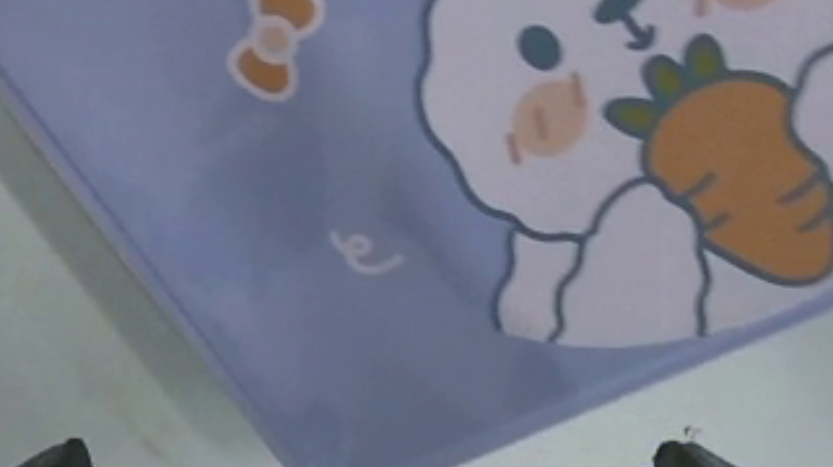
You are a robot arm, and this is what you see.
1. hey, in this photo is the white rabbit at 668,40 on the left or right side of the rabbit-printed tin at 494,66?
right
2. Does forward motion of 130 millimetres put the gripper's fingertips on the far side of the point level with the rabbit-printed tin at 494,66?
yes
